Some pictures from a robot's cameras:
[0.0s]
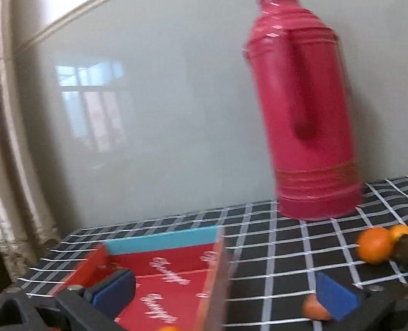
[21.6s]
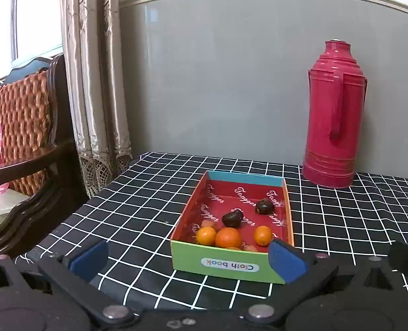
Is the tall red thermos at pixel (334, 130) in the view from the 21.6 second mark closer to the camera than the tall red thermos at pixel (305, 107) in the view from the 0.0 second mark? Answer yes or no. No.
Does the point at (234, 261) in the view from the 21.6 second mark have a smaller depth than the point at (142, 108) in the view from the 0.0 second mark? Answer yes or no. Yes.
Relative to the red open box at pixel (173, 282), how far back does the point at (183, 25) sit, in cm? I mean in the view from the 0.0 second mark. 20.9
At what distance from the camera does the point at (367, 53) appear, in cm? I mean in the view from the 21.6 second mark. 53.0
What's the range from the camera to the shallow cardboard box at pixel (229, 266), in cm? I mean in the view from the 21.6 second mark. 30.1
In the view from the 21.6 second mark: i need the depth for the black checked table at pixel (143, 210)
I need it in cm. 47.7
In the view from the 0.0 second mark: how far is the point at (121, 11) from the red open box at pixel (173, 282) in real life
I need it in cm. 56.1
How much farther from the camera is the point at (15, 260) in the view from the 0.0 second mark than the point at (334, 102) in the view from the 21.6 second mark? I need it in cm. 9.6
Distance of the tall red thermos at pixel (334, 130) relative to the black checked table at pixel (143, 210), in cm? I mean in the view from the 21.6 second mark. 43.9
